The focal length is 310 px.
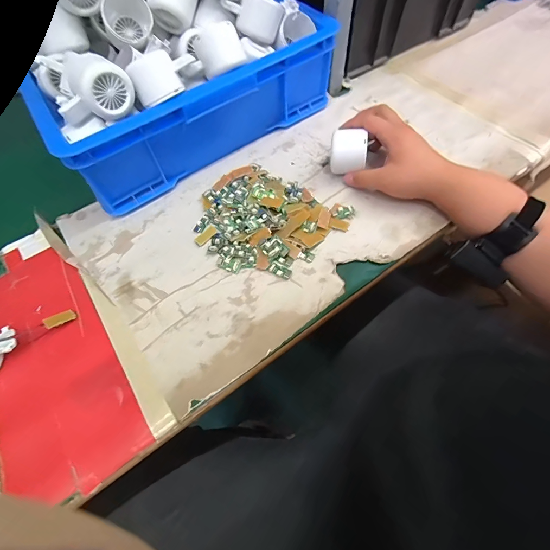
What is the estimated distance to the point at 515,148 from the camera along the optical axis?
470 millimetres

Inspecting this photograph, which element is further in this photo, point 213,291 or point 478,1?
point 478,1

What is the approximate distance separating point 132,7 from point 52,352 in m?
0.446

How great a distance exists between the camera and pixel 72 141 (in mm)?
364

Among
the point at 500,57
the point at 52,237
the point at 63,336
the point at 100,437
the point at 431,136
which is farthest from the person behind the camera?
the point at 500,57

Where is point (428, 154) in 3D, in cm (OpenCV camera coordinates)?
(19.1, -15.0, 38.9)

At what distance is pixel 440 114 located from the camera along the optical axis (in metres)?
0.514

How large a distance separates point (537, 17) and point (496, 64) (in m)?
0.270

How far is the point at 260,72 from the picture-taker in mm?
415

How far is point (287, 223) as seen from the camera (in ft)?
1.343

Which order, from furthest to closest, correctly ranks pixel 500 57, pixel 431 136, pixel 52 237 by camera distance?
pixel 500 57, pixel 431 136, pixel 52 237

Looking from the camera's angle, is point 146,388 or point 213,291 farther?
point 213,291

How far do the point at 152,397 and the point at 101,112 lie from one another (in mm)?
324

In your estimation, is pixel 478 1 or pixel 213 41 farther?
pixel 478 1

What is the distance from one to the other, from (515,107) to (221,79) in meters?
0.487

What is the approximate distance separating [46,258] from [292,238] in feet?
1.088

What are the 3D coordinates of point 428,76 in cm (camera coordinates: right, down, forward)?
(28.1, -36.3, 57.1)

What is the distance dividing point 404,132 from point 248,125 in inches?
9.35

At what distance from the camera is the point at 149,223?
1.451 ft

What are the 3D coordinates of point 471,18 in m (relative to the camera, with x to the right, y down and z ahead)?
(0.425, -0.554, 0.675)

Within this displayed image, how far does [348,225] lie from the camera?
419 mm

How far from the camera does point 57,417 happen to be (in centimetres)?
32.0

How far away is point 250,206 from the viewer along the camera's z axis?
425 mm
